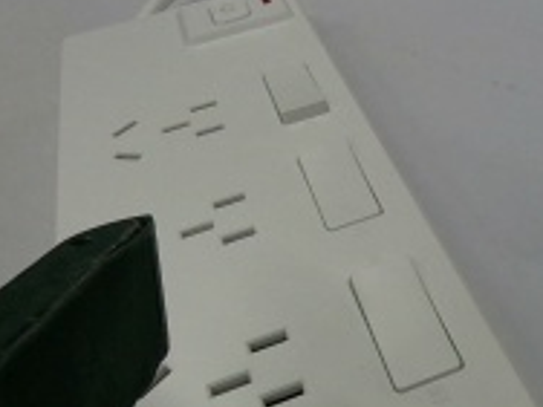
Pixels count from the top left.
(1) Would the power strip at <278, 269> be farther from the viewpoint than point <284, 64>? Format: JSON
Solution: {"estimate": false}
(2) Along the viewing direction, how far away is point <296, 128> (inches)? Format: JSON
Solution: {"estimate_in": 6.9}
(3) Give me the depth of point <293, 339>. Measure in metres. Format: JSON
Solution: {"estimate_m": 0.127}
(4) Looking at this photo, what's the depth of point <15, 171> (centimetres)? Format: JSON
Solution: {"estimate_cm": 23.2}
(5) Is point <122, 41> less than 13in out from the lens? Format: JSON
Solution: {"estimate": true}
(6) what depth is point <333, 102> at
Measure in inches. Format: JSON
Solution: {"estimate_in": 7.1}
